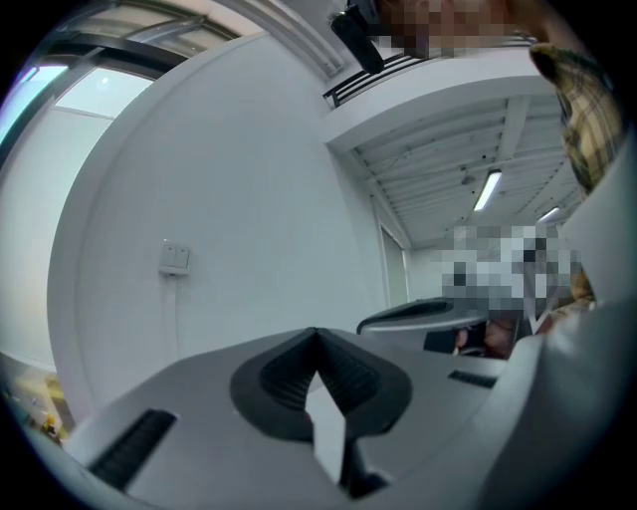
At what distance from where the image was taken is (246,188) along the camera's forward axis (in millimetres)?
541

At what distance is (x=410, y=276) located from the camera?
4.47 meters

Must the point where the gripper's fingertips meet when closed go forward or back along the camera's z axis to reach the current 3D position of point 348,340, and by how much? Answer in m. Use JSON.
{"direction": "back", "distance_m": 0.024}

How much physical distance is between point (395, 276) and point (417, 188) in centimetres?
198.6

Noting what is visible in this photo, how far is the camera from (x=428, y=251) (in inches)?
172.49

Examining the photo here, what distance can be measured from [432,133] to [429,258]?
429.8cm

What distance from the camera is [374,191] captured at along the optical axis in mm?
1940

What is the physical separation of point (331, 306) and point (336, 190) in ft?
2.88

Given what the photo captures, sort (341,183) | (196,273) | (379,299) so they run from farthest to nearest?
(379,299) > (341,183) > (196,273)

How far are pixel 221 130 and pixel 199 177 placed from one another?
267 mm

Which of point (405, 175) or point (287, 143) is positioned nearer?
point (287, 143)

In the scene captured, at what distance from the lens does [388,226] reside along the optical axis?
2839 mm

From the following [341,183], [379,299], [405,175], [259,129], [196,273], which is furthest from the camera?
[405,175]

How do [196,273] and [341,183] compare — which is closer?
[196,273]

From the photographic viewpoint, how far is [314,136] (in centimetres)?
103.8

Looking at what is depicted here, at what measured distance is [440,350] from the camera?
0.264ft

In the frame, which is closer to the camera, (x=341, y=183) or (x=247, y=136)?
(x=247, y=136)

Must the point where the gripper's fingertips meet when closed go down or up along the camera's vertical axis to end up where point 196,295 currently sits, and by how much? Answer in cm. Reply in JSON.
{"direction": "down", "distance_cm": 6.0}

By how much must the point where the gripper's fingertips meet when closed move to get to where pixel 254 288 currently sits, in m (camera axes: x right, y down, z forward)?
(-0.234, 0.062, 0.402)

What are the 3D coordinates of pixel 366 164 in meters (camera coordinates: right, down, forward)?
(0.625, -1.154, 1.674)

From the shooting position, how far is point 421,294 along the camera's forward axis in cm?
417.7

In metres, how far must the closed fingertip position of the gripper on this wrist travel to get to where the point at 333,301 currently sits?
0.80

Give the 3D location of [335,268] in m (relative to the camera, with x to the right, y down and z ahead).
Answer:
(0.120, 0.078, 0.948)

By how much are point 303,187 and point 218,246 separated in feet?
1.90

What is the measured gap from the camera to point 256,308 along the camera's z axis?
503 mm

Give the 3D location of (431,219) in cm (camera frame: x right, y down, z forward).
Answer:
(267.1, -85.8, 297.1)

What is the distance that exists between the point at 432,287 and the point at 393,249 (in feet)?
7.19
